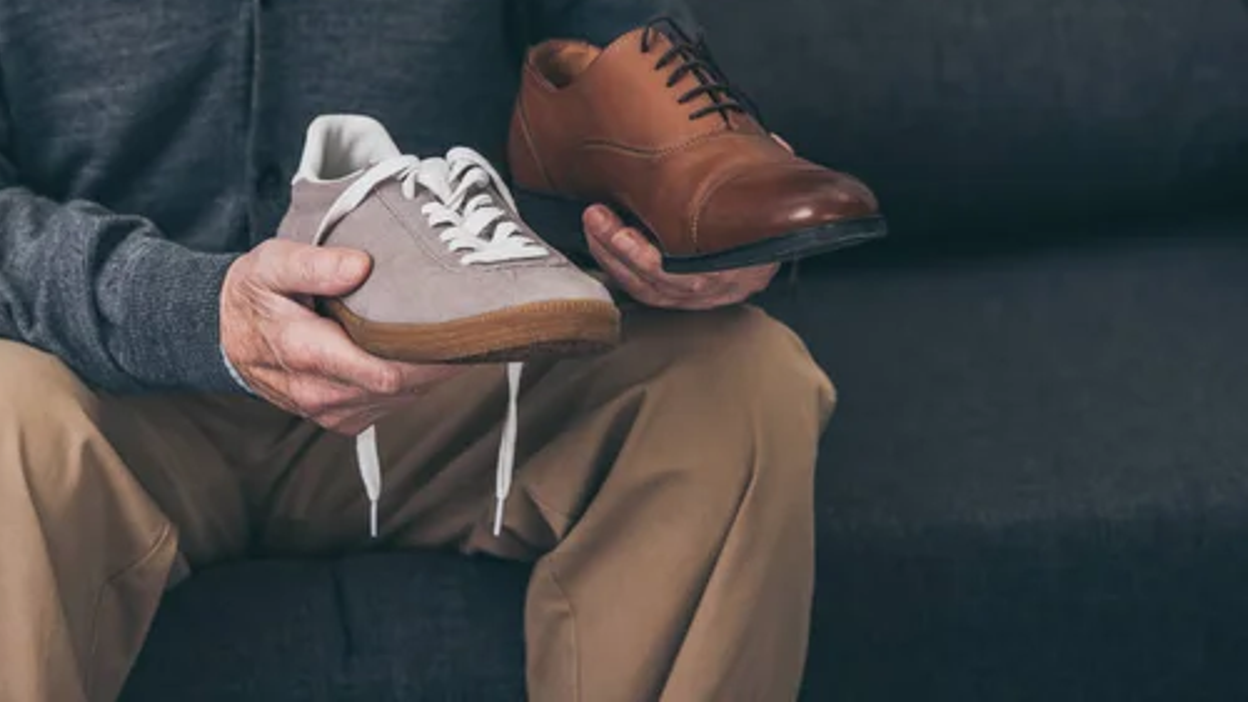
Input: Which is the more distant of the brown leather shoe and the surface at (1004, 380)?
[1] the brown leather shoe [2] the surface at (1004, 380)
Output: [2] the surface at (1004, 380)
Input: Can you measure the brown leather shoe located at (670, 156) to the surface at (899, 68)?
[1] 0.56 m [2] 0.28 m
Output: [1] 0.56 m
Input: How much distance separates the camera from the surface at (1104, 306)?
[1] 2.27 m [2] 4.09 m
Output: [1] 2.27 m
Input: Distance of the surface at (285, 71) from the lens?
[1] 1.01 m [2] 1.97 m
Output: [2] 1.97 m
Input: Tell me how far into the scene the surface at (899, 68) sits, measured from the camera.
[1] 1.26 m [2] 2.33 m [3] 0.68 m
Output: [2] 2.33 m
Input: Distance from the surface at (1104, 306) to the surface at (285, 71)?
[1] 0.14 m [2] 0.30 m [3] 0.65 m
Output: [3] 0.65 m
